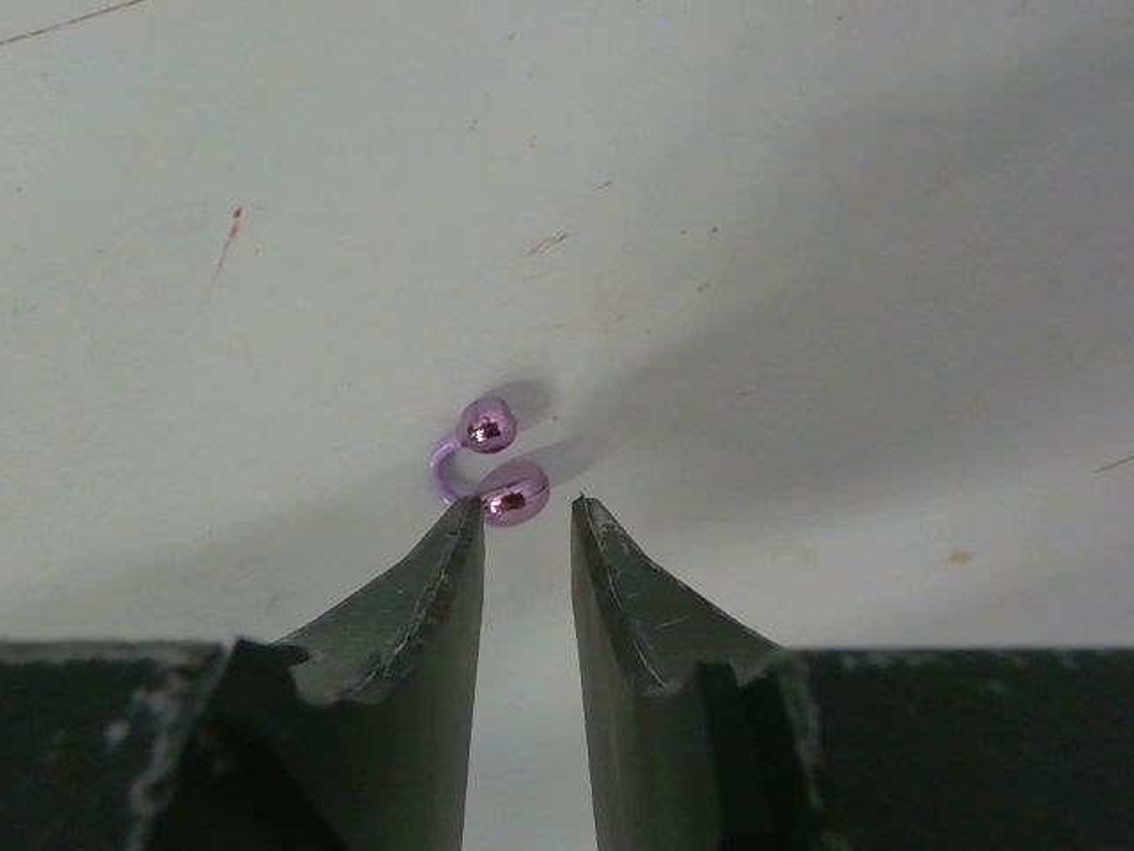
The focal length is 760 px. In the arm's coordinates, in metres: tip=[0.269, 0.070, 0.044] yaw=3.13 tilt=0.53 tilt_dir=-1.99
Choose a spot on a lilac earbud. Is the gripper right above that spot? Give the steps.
Lilac earbud: at (514, 488)
Where the gripper would land: (495, 449)
Offset right in the picture: about 0.005 m
Offset up in the picture: about -0.010 m
Picture right, in the arm's axes = (cos(yaw), sin(yaw)) = (cos(3.13), sin(3.13)) = (-1.000, 0.012)
Picture up, in the arm's axes = (-sin(yaw), cos(yaw)) = (-0.012, -1.000)
Move = offset right * picture right + offset up * picture up = 0.005 * (-1.000, 0.012) + (-0.010) * (-0.012, -1.000) = (-0.005, 0.010) m
Goal = tip + move = (0.269, 0.070) + (-0.005, 0.010) = (0.264, 0.080) m
Length of the move = sqrt((-0.005)^2 + 0.010^2) = 0.011 m
Lined up (within 0.02 m)? 0.011 < 0.02, so yes
